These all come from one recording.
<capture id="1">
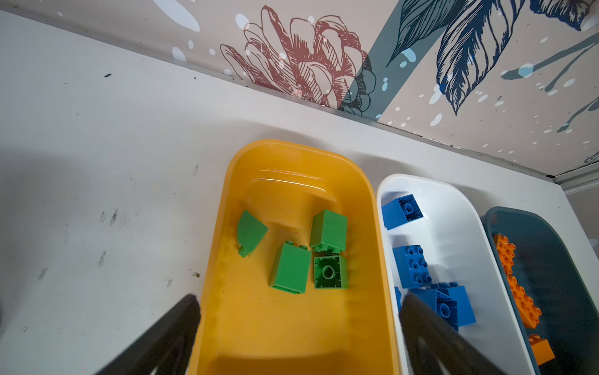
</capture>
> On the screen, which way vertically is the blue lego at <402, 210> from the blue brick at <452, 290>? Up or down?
up
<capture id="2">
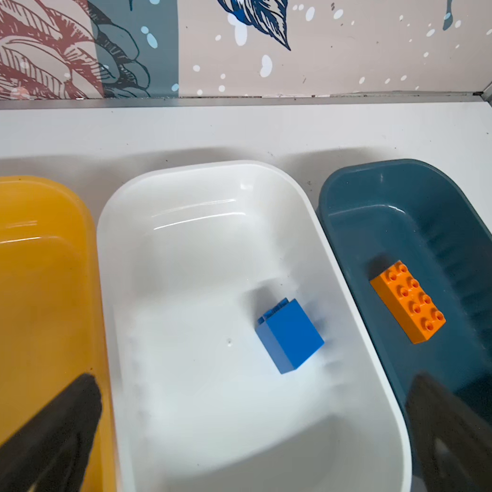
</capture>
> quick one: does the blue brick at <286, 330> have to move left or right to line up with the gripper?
left
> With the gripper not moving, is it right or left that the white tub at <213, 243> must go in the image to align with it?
right
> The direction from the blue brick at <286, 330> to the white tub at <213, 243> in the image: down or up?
up
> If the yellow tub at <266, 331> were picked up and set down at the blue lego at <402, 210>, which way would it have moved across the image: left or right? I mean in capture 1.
right
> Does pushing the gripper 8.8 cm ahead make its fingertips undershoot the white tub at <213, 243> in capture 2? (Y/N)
Y.
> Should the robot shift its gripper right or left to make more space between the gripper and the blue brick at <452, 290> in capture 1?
left
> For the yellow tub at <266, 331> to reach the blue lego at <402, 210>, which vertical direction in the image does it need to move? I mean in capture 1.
up
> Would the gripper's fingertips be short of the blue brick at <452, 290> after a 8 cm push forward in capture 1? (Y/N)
Y.
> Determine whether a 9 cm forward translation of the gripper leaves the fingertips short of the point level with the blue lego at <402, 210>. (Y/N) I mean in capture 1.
Y.
